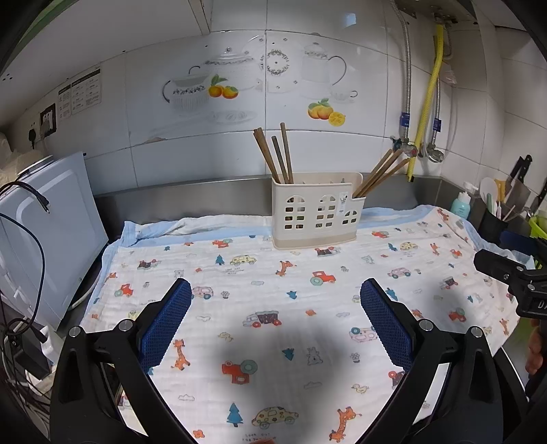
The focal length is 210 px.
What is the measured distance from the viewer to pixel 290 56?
366 mm

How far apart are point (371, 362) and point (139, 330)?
0.276 m

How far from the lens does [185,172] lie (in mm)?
459

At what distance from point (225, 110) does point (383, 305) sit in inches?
18.10

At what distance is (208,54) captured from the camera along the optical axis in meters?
0.333

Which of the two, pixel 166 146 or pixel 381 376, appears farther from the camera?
pixel 166 146

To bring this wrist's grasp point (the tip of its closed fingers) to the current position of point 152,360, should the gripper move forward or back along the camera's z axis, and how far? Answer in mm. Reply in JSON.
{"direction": "back", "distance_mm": 71}

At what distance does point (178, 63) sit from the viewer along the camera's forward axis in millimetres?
328

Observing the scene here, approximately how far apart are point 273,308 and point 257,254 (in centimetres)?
13.4

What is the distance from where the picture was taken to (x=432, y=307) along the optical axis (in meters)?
0.272

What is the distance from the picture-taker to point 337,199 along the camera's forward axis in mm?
390

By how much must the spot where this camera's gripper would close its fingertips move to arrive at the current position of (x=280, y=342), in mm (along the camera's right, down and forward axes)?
(7, 130, 120)

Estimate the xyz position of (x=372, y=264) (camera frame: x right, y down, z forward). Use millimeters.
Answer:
(194, 87, 385)

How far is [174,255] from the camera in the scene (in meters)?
0.401

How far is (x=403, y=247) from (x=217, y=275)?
0.414 m

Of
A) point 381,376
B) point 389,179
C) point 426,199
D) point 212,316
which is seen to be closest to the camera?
point 381,376

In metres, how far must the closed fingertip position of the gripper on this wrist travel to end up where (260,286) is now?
0.226

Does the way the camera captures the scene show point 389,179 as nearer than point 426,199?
Yes

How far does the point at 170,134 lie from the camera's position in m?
0.407

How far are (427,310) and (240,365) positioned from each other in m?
0.311

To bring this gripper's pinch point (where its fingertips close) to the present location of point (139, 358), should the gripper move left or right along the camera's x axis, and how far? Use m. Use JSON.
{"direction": "left", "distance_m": 0.050}

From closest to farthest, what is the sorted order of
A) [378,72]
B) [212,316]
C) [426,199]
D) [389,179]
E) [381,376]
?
[381,376], [212,316], [378,72], [389,179], [426,199]

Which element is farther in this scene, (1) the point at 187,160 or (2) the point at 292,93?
(1) the point at 187,160

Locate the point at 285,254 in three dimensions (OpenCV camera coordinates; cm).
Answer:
(2.0, 6.7, 41.6)

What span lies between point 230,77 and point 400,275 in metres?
0.540

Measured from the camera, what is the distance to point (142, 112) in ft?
1.190

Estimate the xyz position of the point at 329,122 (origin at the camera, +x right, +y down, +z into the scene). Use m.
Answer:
(0.131, -0.240, 0.461)
